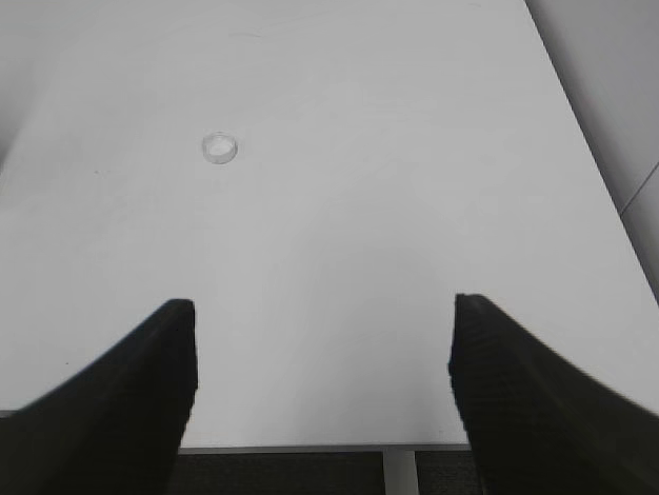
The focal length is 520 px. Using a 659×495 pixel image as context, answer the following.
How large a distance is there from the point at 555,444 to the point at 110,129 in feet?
1.62

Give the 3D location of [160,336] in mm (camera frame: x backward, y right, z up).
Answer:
(-98, -32, -17)

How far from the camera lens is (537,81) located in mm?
526

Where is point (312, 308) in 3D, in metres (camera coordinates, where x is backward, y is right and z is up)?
(-0.382, -0.013, -0.044)

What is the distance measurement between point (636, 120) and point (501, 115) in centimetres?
11.3

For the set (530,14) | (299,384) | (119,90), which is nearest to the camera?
(299,384)

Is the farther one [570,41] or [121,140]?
[570,41]

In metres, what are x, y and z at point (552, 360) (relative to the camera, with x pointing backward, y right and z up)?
(-0.090, 0.038, -0.019)

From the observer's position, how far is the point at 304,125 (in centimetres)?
48.8

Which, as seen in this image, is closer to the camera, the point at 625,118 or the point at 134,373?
the point at 134,373

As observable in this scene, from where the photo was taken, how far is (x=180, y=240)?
0.41m

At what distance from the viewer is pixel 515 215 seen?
430mm

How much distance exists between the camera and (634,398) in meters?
0.35

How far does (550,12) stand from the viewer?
1.978 feet

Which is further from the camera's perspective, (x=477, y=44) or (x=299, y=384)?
(x=477, y=44)

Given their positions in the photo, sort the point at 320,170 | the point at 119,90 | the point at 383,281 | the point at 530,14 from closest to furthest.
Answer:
1. the point at 383,281
2. the point at 320,170
3. the point at 119,90
4. the point at 530,14

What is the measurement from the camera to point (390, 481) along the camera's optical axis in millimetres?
915

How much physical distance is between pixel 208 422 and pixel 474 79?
41.0 centimetres

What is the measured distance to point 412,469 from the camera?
0.93 m

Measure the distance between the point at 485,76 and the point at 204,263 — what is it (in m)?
0.34

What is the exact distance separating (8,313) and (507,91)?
47.9 cm

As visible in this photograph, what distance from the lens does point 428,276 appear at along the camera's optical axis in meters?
0.40

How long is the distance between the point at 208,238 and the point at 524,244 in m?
0.25
